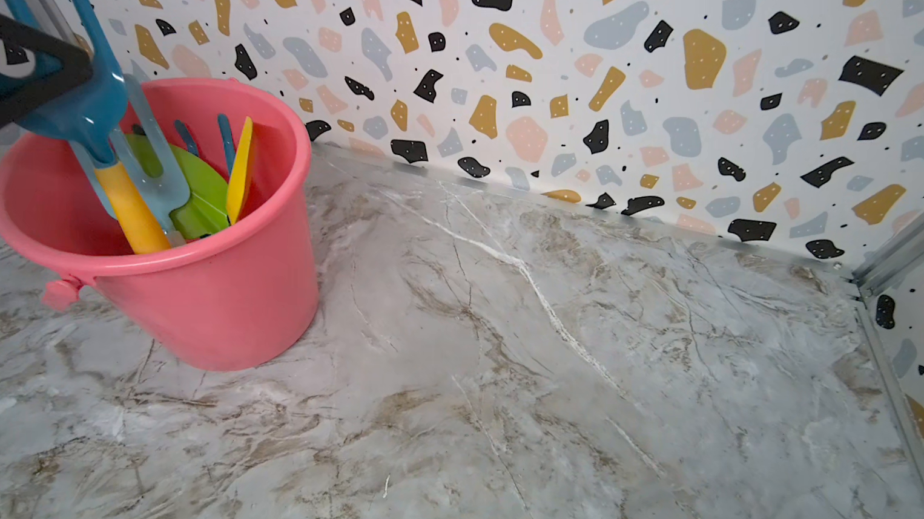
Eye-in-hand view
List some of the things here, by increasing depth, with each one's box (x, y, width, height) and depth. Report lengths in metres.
1. yellow plastic toy: [226, 117, 28, 107], 0.334 m
2. green plastic toy: [125, 134, 105, 106], 0.374 m

